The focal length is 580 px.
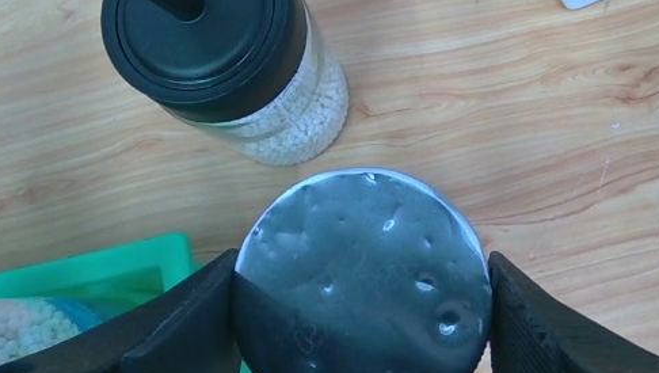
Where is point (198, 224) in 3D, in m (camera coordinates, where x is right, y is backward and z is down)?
(-0.063, -0.294, 0.019)

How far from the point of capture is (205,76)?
0.605ft

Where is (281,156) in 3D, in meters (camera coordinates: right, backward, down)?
(-0.021, -0.266, -0.013)

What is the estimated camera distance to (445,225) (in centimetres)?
12.3

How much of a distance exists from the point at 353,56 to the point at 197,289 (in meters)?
0.19

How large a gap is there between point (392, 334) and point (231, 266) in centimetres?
4.0

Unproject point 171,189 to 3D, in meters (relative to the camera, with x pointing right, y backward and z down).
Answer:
(-0.077, -0.299, 0.001)

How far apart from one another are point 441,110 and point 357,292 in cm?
17.1

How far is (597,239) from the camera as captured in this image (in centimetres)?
25.5

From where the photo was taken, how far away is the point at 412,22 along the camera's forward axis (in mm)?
286

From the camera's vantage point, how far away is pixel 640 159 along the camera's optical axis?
0.26m

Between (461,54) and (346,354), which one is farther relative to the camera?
(461,54)

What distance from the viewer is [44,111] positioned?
31.9cm

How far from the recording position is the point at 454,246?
0.400ft

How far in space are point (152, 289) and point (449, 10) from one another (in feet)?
0.61

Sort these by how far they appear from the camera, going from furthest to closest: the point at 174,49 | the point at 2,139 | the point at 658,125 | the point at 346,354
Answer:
the point at 2,139
the point at 658,125
the point at 174,49
the point at 346,354

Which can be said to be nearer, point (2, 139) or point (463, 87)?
point (463, 87)

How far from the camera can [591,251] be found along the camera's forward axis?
10.02 inches

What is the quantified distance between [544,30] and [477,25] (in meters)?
0.03

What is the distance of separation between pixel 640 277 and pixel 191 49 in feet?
0.69

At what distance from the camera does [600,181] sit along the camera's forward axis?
0.846 feet

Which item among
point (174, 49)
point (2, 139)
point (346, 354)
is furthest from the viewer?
point (2, 139)

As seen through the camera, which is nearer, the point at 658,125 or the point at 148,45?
the point at 148,45
